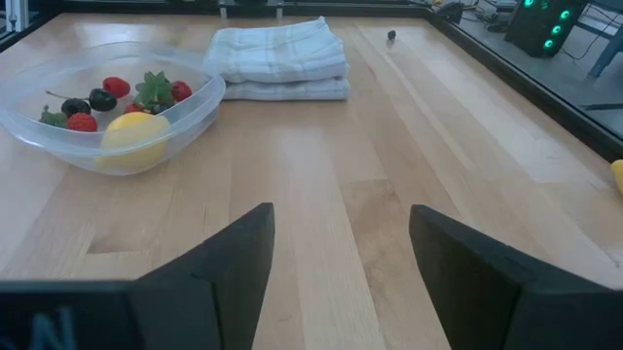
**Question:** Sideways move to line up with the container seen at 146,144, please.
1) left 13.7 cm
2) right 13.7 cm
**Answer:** 1

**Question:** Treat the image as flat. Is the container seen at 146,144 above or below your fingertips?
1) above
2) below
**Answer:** 1

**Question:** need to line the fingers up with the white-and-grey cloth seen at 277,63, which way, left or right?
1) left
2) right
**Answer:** 1

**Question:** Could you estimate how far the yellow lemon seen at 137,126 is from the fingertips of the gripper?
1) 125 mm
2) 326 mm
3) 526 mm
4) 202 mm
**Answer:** 4

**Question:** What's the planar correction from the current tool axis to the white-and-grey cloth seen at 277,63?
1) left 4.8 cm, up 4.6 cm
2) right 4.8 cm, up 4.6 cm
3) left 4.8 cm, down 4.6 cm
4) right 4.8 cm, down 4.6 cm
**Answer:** 1

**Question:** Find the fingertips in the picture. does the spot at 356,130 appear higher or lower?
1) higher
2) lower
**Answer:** 1

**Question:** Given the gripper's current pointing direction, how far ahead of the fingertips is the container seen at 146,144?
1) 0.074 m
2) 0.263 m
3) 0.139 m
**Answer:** 3

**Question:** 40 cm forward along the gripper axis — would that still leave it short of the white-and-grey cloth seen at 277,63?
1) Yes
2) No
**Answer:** 2

